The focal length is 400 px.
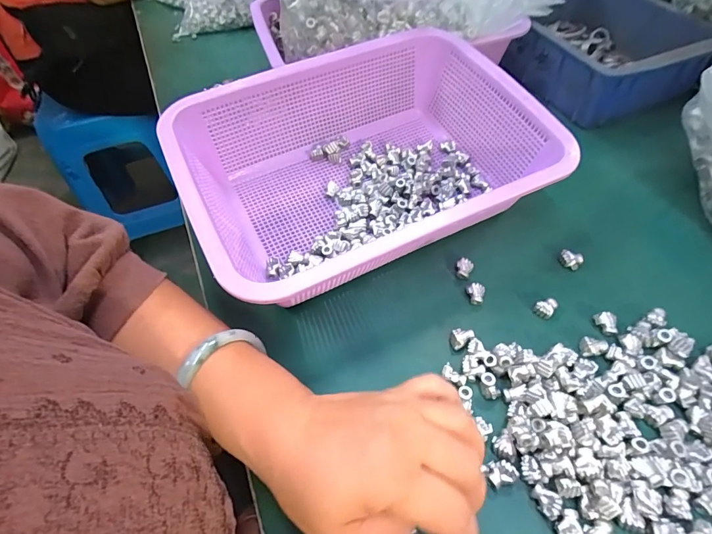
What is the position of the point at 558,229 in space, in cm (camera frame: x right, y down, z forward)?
(18.8, -3.4, 36.9)

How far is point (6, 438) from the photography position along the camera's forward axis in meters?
0.13

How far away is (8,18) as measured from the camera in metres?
0.80

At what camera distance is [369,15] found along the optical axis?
0.41 metres

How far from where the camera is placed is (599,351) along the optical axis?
0.952 feet

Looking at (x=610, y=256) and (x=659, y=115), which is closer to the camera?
(x=610, y=256)

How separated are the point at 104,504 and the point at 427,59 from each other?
0.44 m

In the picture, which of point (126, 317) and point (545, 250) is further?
point (545, 250)

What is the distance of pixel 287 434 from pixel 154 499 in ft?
0.21

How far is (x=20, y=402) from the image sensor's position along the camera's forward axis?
0.14m

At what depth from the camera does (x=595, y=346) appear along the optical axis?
293mm

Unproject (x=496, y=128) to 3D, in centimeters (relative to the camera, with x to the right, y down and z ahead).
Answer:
(13.7, -13.5, 39.0)

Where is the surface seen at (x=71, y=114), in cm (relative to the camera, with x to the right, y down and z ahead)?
(-67.7, -36.4, 95.1)

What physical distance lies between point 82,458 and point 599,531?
26.3cm

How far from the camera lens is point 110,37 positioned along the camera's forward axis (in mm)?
814

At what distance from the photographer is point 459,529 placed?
182mm

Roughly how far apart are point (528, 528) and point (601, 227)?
26.8cm

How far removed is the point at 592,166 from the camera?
1.413 ft

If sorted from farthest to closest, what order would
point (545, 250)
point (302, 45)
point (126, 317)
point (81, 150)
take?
1. point (81, 150)
2. point (302, 45)
3. point (545, 250)
4. point (126, 317)

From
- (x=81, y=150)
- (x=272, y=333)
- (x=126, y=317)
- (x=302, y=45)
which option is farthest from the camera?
(x=81, y=150)

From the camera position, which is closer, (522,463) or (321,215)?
(522,463)

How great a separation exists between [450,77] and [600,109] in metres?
0.18

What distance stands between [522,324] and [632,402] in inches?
3.39
